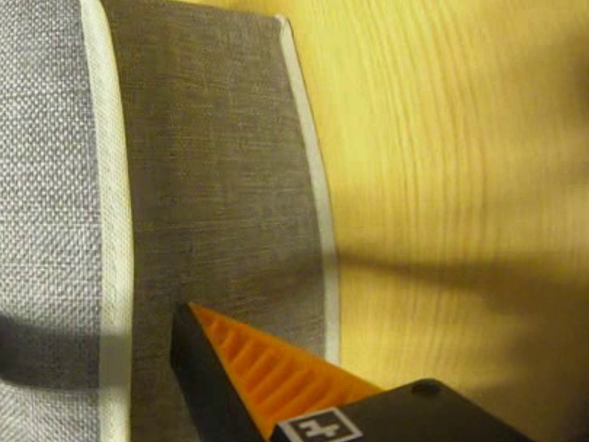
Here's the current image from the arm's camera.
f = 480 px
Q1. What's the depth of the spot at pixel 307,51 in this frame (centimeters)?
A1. Approx. 26.8 cm.

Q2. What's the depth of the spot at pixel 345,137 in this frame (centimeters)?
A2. Approx. 25.8 cm.

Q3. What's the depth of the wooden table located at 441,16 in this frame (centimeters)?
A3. Approx. 20.4 cm.

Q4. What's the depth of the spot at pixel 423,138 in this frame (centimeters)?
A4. Approx. 22.5 cm.

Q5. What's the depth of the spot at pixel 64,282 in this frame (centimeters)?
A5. Approx. 13.0 cm.

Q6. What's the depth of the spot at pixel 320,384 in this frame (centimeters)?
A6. Approx. 11.6 cm.

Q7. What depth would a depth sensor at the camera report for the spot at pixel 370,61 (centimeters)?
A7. Approx. 23.9 cm.

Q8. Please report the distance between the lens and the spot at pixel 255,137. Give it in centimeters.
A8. Approx. 23.0 cm.

